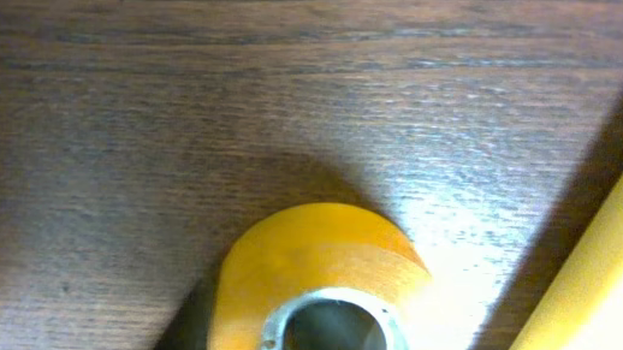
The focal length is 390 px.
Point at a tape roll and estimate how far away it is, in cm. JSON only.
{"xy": [326, 262], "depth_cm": 7.4}
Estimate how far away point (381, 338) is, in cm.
7.3
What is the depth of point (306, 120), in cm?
8.5
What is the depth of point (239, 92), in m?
0.08
